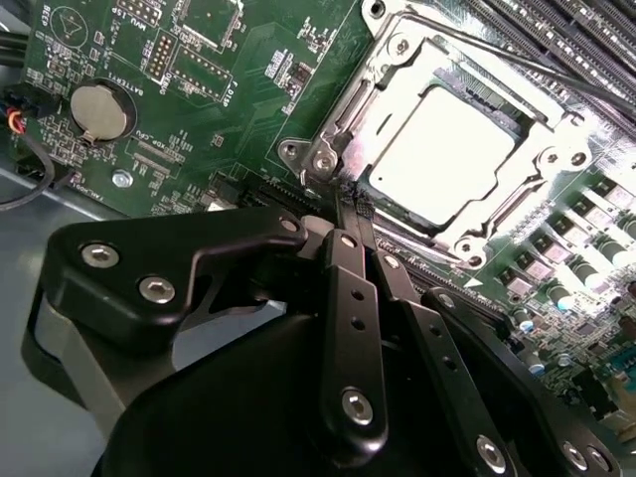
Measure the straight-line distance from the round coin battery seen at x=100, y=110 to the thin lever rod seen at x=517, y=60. roughly 14.5 cm
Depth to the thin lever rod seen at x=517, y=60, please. roughly 13.0 cm
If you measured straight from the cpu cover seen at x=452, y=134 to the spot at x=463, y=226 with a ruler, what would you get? roughly 3.9 cm
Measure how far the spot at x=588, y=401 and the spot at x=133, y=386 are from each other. roughly 22.4 cm
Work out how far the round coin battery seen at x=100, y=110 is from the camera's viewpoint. roughly 13.9 cm
